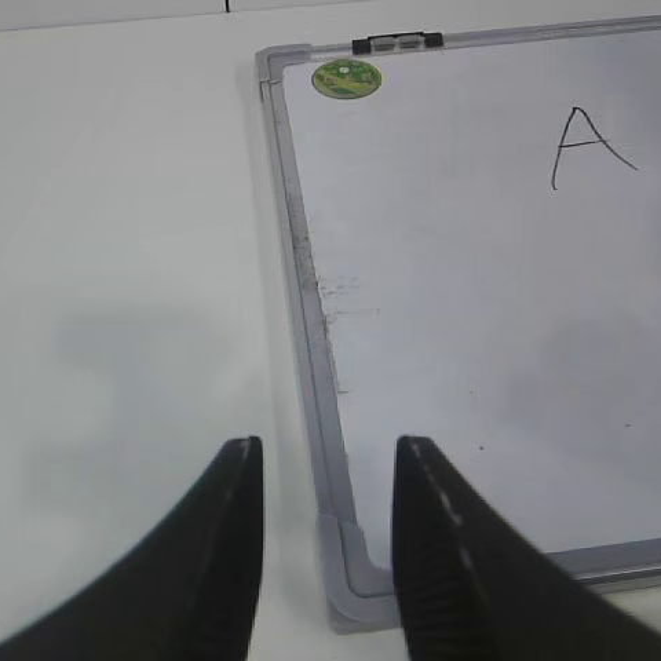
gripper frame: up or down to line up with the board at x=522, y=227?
The gripper should go down.
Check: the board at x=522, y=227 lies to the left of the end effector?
No
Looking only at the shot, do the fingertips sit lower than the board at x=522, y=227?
Yes.
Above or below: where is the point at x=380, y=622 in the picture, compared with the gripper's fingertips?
The point at x=380, y=622 appears below the gripper's fingertips in the picture.
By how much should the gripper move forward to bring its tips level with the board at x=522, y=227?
That'd be 13.0 inches.
